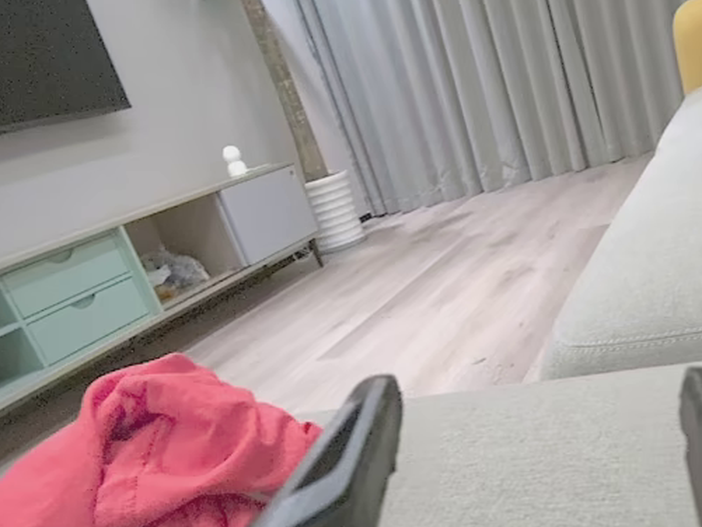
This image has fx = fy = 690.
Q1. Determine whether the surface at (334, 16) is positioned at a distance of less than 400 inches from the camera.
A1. yes

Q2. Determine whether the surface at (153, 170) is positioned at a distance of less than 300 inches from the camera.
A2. yes

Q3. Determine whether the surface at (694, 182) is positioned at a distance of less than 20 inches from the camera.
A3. no

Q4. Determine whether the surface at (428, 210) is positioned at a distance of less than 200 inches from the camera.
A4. yes

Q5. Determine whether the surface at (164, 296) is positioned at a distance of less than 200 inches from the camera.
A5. yes

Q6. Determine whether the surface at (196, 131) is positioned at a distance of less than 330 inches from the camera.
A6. yes

